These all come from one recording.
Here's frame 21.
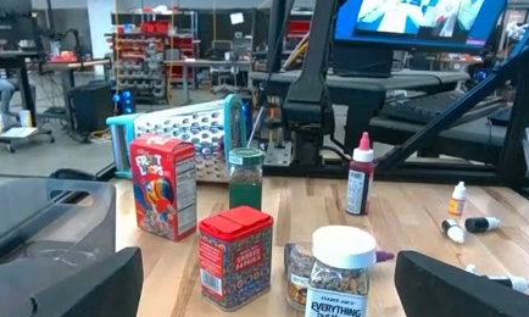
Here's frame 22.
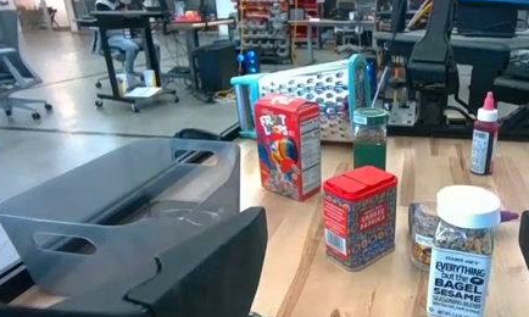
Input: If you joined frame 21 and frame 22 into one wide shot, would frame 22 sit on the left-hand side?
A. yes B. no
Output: A
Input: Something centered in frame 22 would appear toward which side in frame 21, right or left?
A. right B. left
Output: B
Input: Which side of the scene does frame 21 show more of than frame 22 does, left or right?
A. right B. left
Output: A
